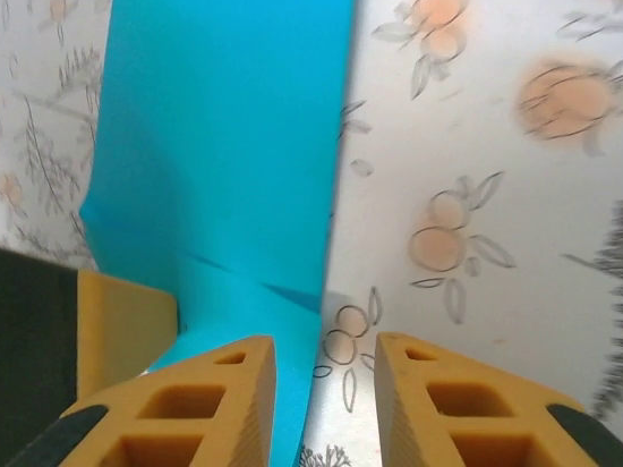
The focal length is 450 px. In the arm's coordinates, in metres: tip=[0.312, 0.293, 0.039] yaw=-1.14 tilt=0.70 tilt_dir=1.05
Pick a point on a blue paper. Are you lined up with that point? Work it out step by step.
Blue paper: pixel (206, 209)
Spot straight below the gripper: (367, 333)
Gap right in the image ~ -0.052 m
Gap up in the image ~ 0.034 m
Image right, in the arm's axes = (cos(yaw), sin(yaw)) = (cos(-1.14), sin(-1.14)) = (0.418, -0.909)
Image up, in the arm's axes = (-sin(yaw), cos(yaw)) = (0.909, 0.418)
Move = gap right * image right + gap up * image up = -0.052 * (0.418, -0.909) + 0.034 * (0.909, 0.418) = (0.009, 0.061) m
New position = tip + move = (0.312, 0.293) + (0.009, 0.061) = (0.321, 0.354) m
Distance to move = sqrt(0.009**2 + 0.061**2) = 0.062 m
Lined up (within 0.02 m)? 0.062 >= 0.02, so no
